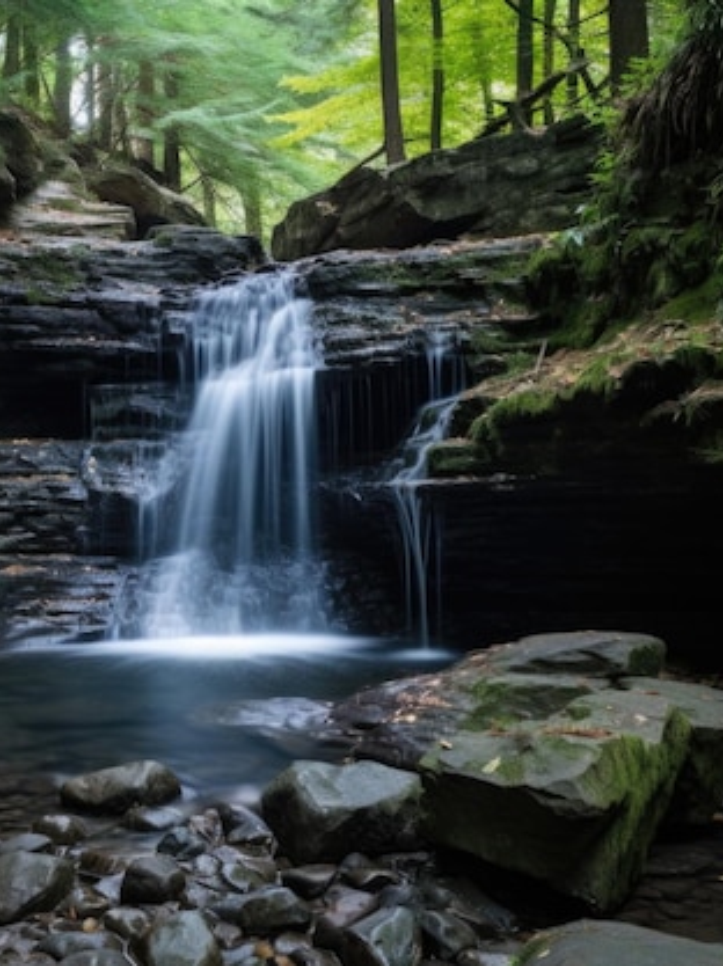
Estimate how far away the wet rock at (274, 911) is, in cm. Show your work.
Edge pixels: (237, 920), (309, 906)
True span ≈ 31.5 cm
Span in pixels = √((309 − 237)² + (920 − 906)²) = 73 px
Focal length ≈ 800 px
Distance = focal length × true span / span in pixels = 800 × 31.5 / 73 = 345.2 cm
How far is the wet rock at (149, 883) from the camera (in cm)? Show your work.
Edge pixels: (121, 880), (186, 880)
True span ≈ 29.8 cm
Span in pixels = 186 − 121 = 65 px
Distance = focal length × true span / span in pixels = 800 × 29.8 / 65 = 366.8 cm
